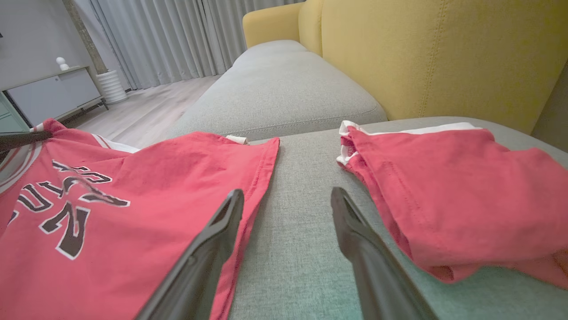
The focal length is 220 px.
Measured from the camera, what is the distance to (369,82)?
634 millimetres

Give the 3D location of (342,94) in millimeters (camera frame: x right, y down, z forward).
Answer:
(146, -209, 545)

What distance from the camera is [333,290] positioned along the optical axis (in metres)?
0.13

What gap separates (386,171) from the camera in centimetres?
15.4

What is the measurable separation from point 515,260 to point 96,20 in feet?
14.21

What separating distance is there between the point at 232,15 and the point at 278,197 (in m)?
3.55

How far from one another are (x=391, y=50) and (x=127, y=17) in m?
3.81

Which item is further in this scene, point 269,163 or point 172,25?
point 172,25

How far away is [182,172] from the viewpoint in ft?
0.77

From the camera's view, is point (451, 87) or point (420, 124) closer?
point (420, 124)

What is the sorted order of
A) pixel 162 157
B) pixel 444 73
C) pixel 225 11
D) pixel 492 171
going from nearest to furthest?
pixel 492 171
pixel 162 157
pixel 444 73
pixel 225 11

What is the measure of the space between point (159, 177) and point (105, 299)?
0.412 ft

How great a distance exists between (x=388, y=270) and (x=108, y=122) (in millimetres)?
2657

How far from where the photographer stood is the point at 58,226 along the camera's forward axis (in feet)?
0.58

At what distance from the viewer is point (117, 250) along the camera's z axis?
0.16 meters

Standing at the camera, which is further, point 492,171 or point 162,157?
point 162,157

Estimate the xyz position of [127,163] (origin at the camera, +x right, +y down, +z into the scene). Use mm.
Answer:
(-175, -16, 240)

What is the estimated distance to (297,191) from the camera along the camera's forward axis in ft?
0.70

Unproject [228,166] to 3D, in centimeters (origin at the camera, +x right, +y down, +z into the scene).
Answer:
(-6.1, -1.4, 24.1)

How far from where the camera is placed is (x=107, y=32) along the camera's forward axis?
2.89 metres

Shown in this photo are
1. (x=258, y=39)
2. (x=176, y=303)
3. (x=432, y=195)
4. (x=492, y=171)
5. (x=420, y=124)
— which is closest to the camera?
(x=176, y=303)

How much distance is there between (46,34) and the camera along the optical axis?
212.3cm

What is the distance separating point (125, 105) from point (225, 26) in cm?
167.6
